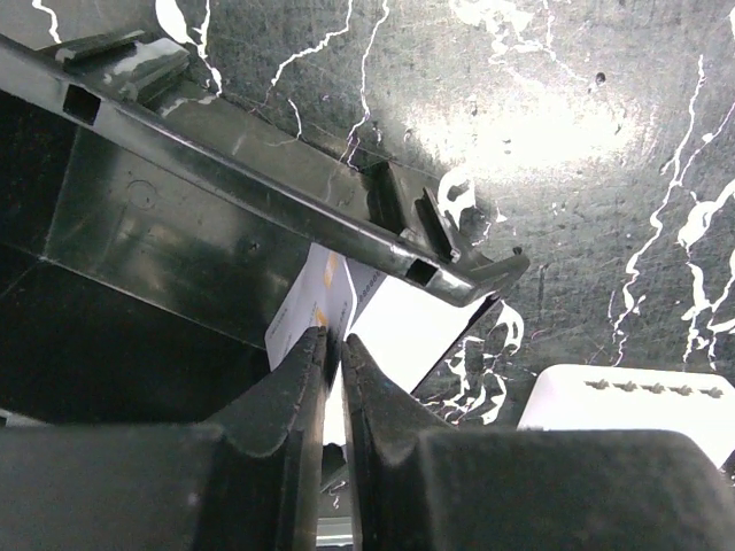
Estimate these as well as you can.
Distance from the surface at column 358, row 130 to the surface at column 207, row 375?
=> About 11.7 centimetres.
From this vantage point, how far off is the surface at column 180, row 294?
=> About 21.5 centimetres.
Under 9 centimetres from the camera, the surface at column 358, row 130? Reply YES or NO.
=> NO.
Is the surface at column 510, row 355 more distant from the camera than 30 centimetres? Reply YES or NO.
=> NO.
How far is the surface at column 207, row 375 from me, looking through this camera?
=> About 20.4 centimetres.
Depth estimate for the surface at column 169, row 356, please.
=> About 20.1 centimetres.
